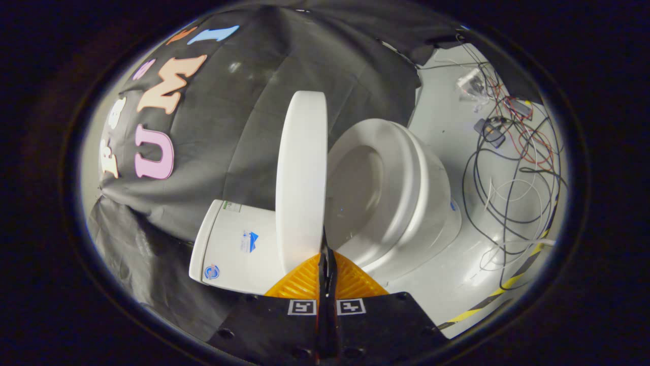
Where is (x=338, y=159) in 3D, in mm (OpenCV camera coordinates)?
(21, -73, 350)

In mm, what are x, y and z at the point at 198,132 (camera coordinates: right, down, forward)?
(-556, -278, 507)

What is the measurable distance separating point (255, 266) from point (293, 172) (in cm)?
39.1

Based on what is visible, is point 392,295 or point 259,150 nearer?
point 392,295

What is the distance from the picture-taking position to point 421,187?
169mm

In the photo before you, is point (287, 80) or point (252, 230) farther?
point (287, 80)

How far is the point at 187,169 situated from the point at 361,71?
3.064 feet

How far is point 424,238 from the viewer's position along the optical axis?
194mm

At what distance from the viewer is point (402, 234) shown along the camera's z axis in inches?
6.85

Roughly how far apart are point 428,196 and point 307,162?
0.469ft

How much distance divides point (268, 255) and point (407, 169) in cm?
41.9

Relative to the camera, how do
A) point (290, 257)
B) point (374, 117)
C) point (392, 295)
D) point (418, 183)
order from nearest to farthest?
point (392, 295)
point (290, 257)
point (418, 183)
point (374, 117)

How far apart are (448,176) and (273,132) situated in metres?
0.686

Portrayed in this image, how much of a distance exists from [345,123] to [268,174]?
1.348 ft

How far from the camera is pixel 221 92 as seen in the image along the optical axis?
1.509 ft

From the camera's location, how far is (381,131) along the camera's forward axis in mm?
239

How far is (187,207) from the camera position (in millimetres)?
597

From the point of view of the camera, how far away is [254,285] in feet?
1.077

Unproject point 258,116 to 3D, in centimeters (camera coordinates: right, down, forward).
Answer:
(-28.3, -33.5, 56.4)

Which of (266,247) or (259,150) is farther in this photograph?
(259,150)

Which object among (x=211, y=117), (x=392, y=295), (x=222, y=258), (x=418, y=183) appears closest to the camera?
(x=392, y=295)

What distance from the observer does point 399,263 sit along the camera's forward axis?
0.718ft

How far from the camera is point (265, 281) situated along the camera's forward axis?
1.144 ft
